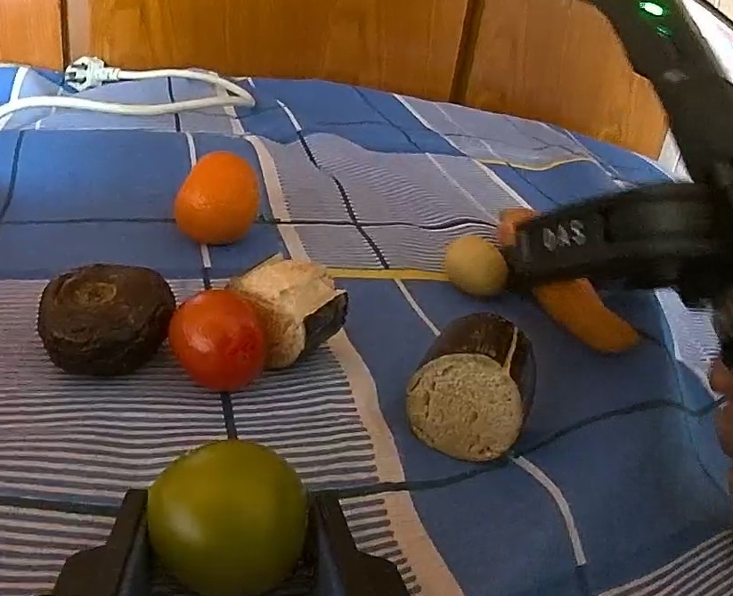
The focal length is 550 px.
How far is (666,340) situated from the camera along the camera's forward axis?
0.715 feet

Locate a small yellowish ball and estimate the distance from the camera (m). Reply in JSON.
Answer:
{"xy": [475, 265], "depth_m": 0.229}

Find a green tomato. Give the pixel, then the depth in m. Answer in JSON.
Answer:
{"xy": [227, 518], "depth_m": 0.091}

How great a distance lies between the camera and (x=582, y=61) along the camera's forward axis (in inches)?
23.10

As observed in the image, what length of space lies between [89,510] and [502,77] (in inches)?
23.18

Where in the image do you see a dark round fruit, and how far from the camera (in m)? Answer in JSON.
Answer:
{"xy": [105, 321], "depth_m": 0.138}

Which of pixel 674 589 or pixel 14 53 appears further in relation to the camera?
pixel 14 53

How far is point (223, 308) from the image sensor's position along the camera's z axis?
14.5 cm

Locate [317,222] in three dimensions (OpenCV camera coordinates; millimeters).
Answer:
(-22, -36, 258)

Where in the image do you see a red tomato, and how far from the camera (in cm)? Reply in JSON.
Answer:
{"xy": [216, 340], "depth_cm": 14.1}

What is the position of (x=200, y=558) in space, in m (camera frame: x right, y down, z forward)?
(-0.029, 0.047, 0.088)

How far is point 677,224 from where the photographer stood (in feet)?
0.40

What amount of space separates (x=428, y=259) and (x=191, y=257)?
10.6 centimetres

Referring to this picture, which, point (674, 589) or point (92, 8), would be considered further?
point (92, 8)

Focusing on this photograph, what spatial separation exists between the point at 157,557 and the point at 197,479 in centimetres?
1.9

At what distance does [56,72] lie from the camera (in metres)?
0.39

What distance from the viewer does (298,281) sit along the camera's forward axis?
6.37 inches

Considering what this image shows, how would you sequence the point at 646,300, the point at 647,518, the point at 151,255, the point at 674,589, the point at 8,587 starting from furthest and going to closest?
the point at 646,300 > the point at 151,255 > the point at 647,518 > the point at 674,589 > the point at 8,587

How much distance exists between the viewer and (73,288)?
143mm

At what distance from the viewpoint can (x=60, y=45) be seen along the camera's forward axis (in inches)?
15.23

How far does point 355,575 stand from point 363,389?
0.270 ft

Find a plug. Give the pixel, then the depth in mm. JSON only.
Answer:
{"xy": [86, 70], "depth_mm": 393}
